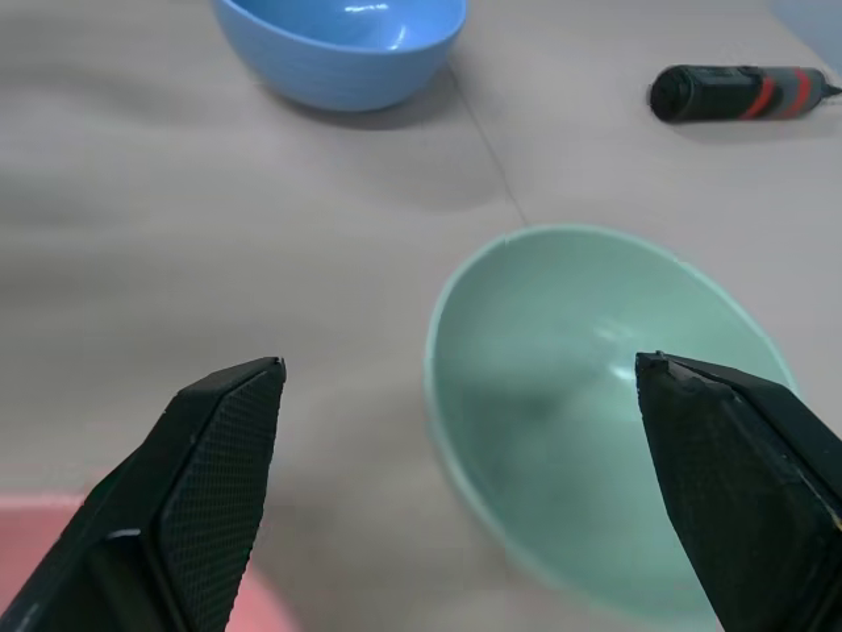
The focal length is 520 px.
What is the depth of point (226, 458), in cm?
7.2
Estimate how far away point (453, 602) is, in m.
0.168
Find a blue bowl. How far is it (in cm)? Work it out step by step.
Position in the image: (340, 55)
Edges: (240, 55), (445, 55)
Size in the image = 445 - 240 = 205 px
Physical size ≈ 10.0 cm
Depth = focal length · physical size / size in the image = 520 · 10.0 / 205 = 25.4 cm
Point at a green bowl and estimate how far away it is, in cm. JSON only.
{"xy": [542, 323], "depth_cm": 22.1}
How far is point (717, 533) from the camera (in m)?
0.073
